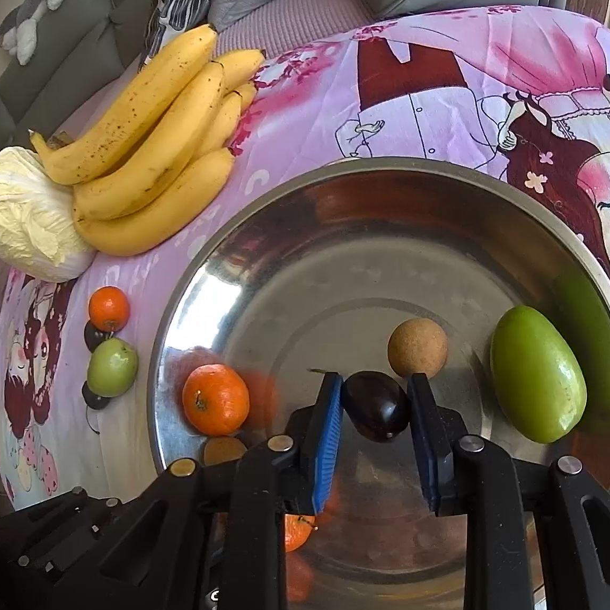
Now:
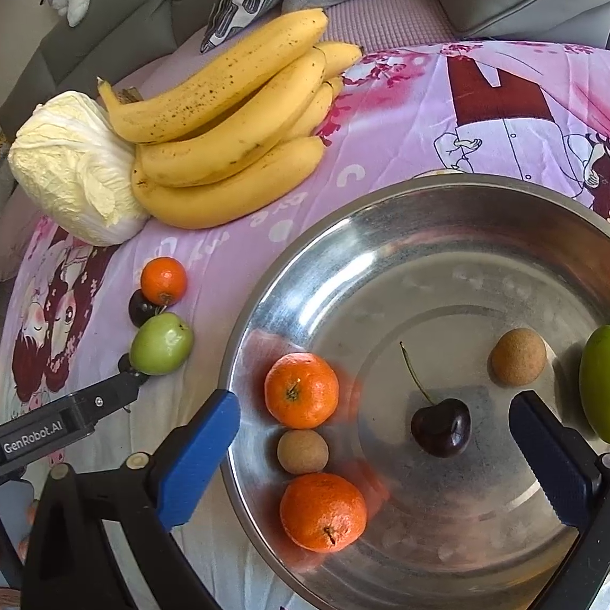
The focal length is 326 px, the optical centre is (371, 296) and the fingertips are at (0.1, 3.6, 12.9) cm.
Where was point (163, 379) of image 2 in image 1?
[121, 399]
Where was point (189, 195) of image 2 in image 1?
[121, 225]
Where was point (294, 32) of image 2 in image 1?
[183, 54]
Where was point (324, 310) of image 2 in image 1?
[232, 319]
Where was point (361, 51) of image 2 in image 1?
[263, 54]
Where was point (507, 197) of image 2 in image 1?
[397, 178]
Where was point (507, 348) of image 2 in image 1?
[395, 342]
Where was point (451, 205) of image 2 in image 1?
[340, 196]
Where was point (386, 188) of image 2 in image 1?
[271, 191]
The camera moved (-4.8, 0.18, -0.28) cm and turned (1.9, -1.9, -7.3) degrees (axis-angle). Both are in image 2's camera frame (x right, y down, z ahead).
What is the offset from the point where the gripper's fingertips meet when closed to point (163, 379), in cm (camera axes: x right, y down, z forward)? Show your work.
Match in image 1: (121, 399)
Lens distortion: too large to triangulate
Depth ~ 19.5 cm
Right of the camera ~ -15.0 cm
Down from the camera ~ 6.0 cm
Offset = (right, down, depth) - fingertips = (-15.0, 6.0, 19.5) - (0.1, 3.6, 12.9) = (-15.1, 2.4, 6.6) cm
Is that point where the fingertips would close? no
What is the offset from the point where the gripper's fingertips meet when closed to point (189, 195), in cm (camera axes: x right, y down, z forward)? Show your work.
Match in image 1: (121, 225)
Lens distortion: too large to triangulate
Depth ~ 21.3 cm
Right of the camera ~ -13.9 cm
Down from the camera ~ -7.7 cm
Offset = (right, down, depth) - fingertips = (-13.9, -7.7, 21.3) - (0.1, 3.6, 12.9) = (-14.0, -11.3, 8.4) cm
Is that point where the fingertips would close? no
